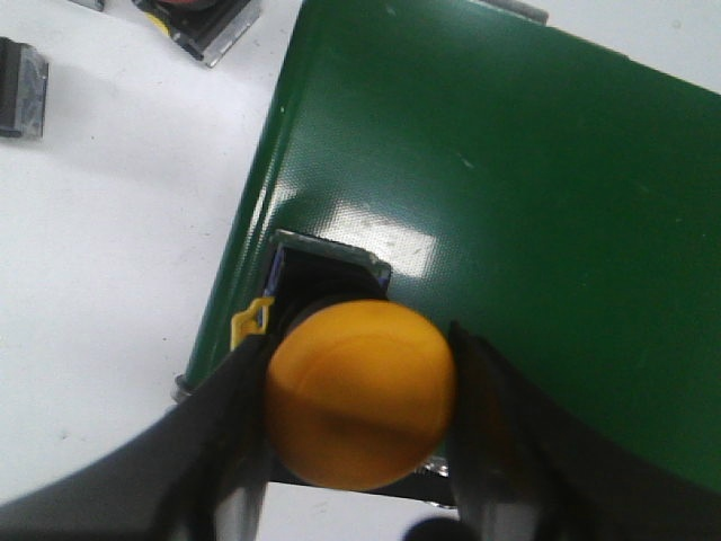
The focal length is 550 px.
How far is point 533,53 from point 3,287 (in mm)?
232

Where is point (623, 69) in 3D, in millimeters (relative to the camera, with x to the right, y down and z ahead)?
(90, -60, 191)

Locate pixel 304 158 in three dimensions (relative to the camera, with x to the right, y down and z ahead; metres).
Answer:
(-0.019, -0.029, 0.182)

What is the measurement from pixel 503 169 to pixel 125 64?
6.54 inches

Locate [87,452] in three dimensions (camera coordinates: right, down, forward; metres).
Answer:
(-0.121, 0.091, 0.246)

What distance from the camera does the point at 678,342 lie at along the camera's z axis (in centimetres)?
19.9

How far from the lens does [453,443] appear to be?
0.12 m

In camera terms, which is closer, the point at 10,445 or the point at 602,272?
the point at 602,272

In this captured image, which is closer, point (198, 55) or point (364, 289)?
point (364, 289)

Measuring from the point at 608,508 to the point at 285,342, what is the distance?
6.4 cm

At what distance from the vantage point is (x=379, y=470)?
10.6 centimetres

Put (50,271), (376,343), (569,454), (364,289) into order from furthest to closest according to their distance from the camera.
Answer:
1. (50,271)
2. (364,289)
3. (376,343)
4. (569,454)

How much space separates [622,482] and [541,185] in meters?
0.14

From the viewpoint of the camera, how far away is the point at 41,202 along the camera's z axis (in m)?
0.24

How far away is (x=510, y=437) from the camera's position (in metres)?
0.09

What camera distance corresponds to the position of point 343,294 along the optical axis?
0.458ft

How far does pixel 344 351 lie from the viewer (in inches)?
4.08

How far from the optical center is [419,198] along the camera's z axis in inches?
7.34

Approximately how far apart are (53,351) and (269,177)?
13.8 cm

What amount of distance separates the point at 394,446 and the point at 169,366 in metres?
0.17

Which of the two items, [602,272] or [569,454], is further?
[602,272]

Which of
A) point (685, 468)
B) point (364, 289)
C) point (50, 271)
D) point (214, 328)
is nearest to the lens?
point (364, 289)

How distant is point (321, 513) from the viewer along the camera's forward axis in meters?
0.26
